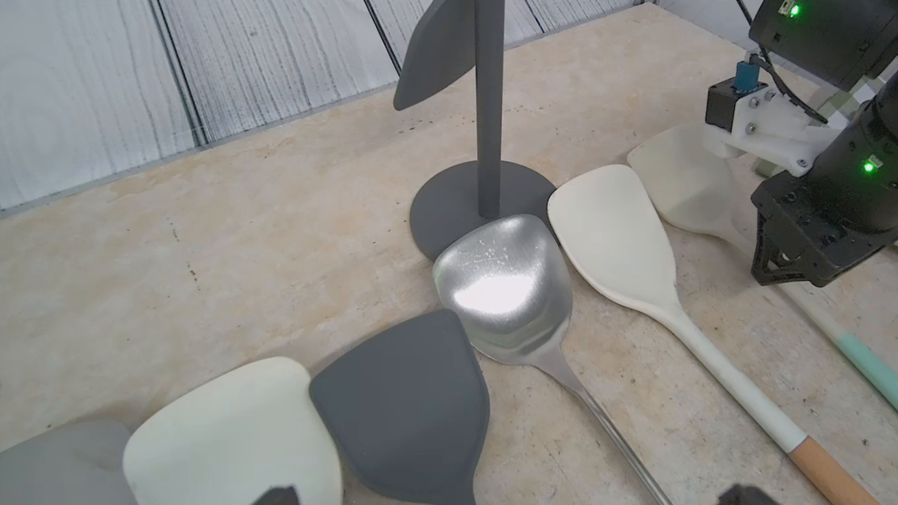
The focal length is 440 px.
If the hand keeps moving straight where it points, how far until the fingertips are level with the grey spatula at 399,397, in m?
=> About 0.124 m
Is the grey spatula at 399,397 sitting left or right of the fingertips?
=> Left
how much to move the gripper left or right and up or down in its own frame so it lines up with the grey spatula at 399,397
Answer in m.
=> 0.056 m left, then 0.094 m down
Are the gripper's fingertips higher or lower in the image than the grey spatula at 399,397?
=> Lower
